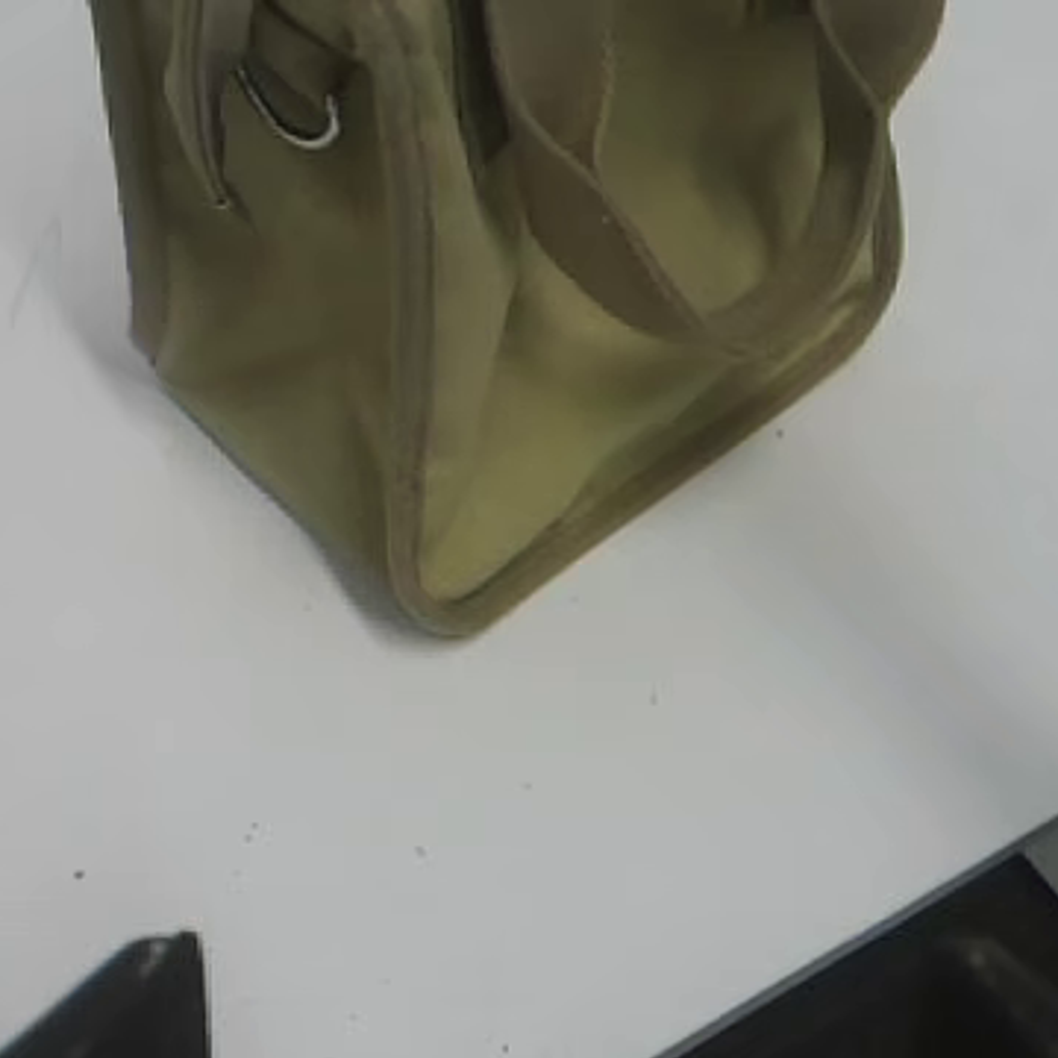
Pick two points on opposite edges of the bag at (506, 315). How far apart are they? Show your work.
Physical size ~ 23.3 cm
Edges: (136, 315), (877, 315)
Apparent size = 877 - 136 = 741 px
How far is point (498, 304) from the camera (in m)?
0.350
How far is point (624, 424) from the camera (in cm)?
41.5
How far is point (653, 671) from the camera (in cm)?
40.6
